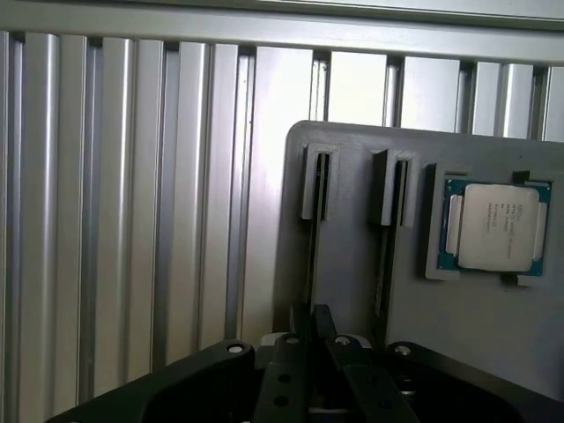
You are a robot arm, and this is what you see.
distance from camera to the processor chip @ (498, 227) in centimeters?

16.4

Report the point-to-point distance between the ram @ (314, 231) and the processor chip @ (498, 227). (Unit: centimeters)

8.8

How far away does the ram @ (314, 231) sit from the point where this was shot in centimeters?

16.4

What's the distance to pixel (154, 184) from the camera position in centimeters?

18.4

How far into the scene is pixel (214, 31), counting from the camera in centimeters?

18.1

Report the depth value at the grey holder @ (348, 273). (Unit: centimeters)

17.8

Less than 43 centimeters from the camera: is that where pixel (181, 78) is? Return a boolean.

true

